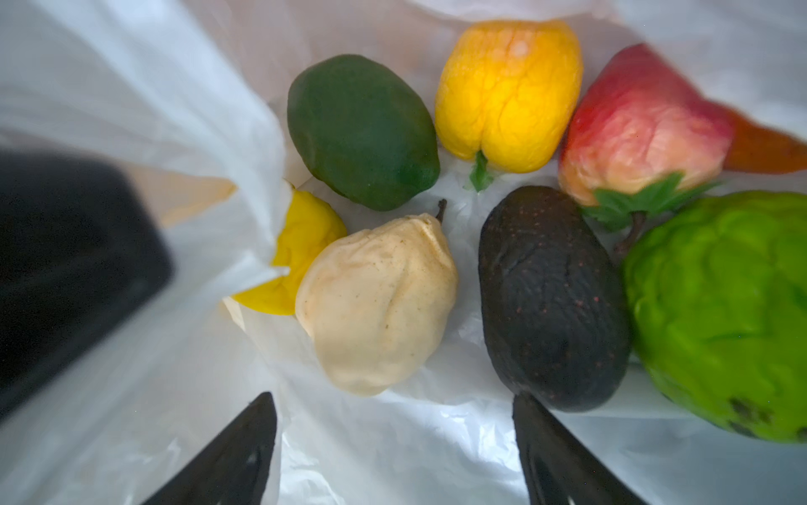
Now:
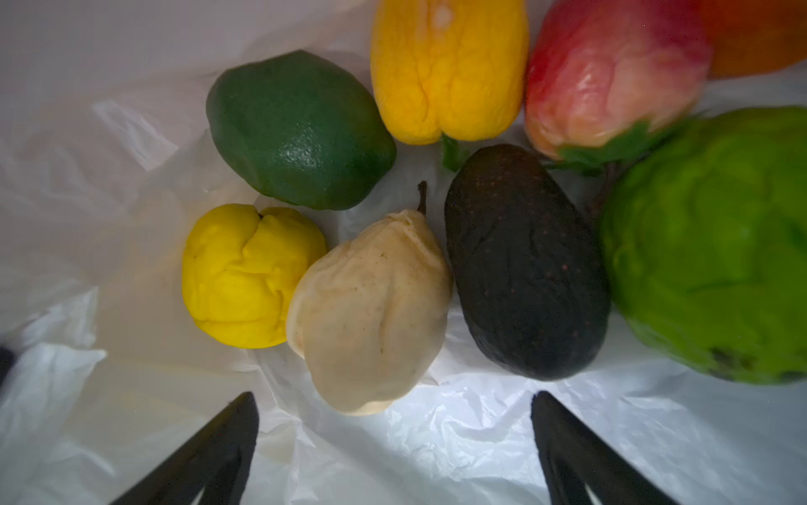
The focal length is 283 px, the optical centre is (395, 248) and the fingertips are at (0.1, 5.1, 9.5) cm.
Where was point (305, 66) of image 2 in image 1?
[383, 78]
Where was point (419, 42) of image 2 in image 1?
[494, 60]
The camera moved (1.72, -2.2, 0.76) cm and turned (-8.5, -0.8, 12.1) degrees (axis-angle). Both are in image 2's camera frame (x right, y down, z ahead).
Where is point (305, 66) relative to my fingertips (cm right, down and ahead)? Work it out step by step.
In image 1: (383, 78)
Lens distortion: small, but non-square pixels can throw off triangulation
Depth by eye ≈ 11.6 cm
Right of the camera ≈ -3.7 cm
Down from the camera ≈ -6.9 cm
Offset = (right, down, depth) - fingertips = (-3.7, -6.9, 11.6) - (0.1, 5.1, 9.5) = (-3.8, -12.0, 2.1) cm
Between the fingers? no
